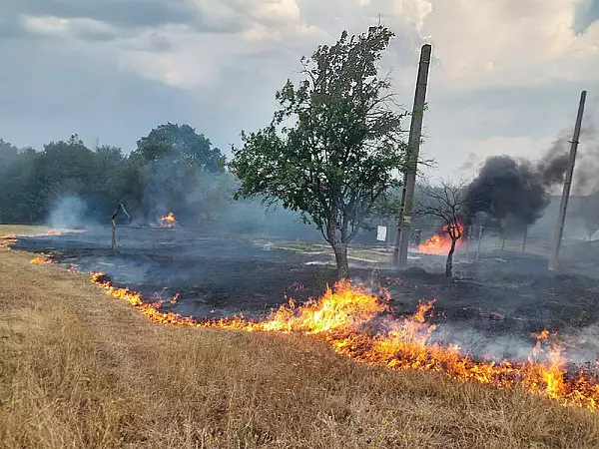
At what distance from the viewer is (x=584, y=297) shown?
13.5 meters

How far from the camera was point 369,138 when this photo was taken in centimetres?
1211

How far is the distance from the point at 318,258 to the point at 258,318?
38.2 feet

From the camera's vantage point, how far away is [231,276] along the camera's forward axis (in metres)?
16.2

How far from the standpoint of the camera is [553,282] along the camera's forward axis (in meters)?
15.9

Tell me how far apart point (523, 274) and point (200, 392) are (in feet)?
53.8

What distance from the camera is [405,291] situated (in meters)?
13.4

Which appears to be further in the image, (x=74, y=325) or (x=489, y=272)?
(x=489, y=272)

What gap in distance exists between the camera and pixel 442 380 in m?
6.58

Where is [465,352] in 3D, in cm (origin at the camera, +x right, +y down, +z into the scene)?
(319, 246, 823)

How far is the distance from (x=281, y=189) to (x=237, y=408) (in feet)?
24.9

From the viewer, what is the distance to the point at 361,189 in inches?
497

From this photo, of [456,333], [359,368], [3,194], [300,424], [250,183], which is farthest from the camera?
[3,194]

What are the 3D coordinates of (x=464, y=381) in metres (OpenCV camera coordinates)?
(2.54, 2.42, 6.59)

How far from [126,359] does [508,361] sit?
670cm

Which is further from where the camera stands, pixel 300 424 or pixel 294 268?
pixel 294 268

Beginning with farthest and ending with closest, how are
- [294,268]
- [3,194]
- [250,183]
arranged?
[3,194], [294,268], [250,183]

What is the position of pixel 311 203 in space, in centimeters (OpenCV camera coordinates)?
(37, -63, 1259)

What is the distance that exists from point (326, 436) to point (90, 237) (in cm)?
2879

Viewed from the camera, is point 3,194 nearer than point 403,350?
No

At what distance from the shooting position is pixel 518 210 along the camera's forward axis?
30.0m

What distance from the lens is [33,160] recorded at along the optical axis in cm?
4700

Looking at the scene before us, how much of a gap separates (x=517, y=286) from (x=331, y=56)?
400 inches
